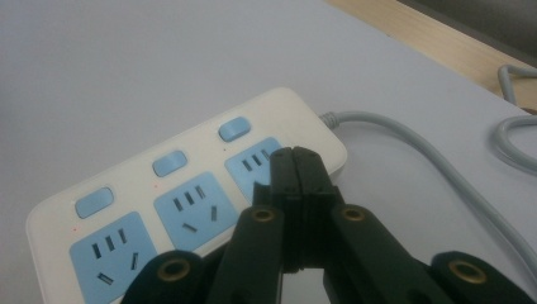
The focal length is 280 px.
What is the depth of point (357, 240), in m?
0.06
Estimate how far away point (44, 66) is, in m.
0.23
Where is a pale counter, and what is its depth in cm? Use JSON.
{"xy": [127, 70], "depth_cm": 22.9}
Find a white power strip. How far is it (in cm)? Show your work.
Pixel: (127, 195)
Edge pixels: (36, 272), (325, 128)
Span in the image = √((325 − 36)² + (272 − 128)²) = 323 px
True span ≈ 16.6 cm
Distance from the camera = focal length × true span / span in the image = 280 × 16.6 / 323 = 14.4 cm
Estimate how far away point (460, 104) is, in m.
0.23
